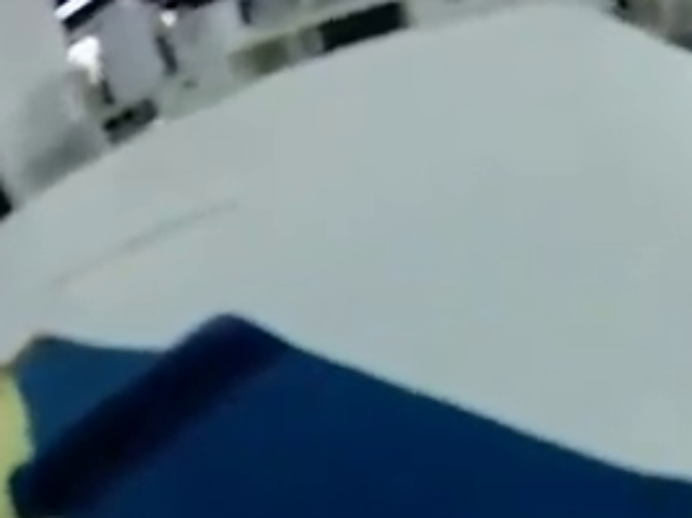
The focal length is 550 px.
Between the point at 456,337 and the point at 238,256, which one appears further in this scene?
the point at 238,256

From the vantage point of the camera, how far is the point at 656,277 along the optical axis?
7.81 inches

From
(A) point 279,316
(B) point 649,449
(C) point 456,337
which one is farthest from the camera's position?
(A) point 279,316

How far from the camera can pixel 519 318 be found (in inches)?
8.23

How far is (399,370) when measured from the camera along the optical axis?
0.690ft

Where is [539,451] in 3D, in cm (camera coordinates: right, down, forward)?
(5.8, 5.9, 15.2)

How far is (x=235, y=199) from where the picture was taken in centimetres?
46.1

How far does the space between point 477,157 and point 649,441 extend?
25.0 centimetres

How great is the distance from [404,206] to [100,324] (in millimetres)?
235

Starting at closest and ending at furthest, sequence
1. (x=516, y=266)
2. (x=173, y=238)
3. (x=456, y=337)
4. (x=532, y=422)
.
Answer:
(x=532, y=422) → (x=456, y=337) → (x=516, y=266) → (x=173, y=238)

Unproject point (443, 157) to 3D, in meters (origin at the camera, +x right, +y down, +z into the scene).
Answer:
(0.065, -0.071, 0.374)

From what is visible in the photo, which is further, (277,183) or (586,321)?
(277,183)

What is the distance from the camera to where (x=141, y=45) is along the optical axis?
2.27 m

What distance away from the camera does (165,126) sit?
3.383 feet

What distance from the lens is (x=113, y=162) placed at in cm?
96.4

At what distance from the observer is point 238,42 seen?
242.0 cm

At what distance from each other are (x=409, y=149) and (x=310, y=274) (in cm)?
15.6

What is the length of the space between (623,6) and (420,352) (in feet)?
9.67

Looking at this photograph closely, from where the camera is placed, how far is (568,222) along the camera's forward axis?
255 mm

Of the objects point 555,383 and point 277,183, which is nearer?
point 555,383

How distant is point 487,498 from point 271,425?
0.10m

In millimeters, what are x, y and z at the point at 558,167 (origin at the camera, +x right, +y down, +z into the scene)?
(124, -58, 308)

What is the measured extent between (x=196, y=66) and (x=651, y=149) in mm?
2327
